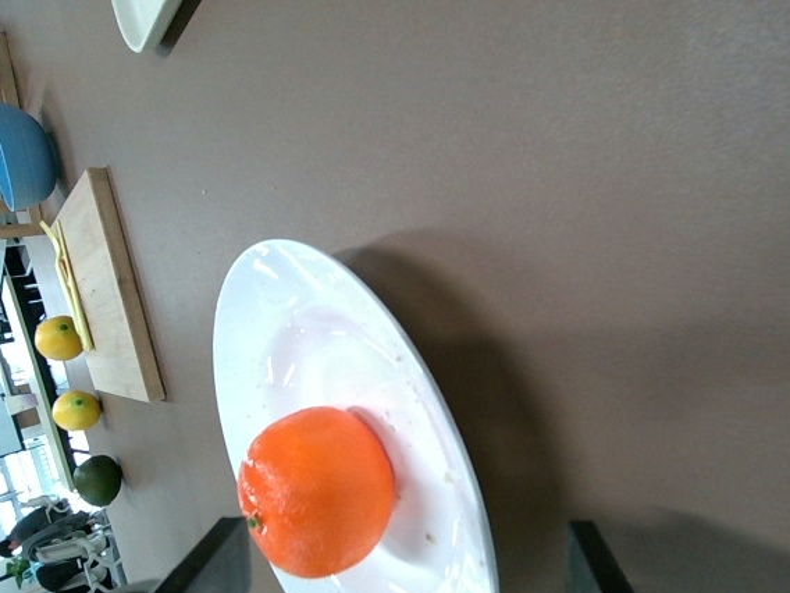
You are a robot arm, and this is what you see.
<question>In this wrist-cam shot, is the orange near 316,486 on the left or the right side of the fingers?</question>
<answer>left</answer>
<question>Estimate how far from the lens the orange near 316,486 is. Give it in centimetres.</question>
<answer>21.5 cm</answer>
<question>Which ways, and how much each, should the gripper shift so its fingertips land on the plate near 303,337? Give it in centimetres.</question>
<answer>5.9 cm to the left, 4.7 cm up, 10.8 cm forward</answer>
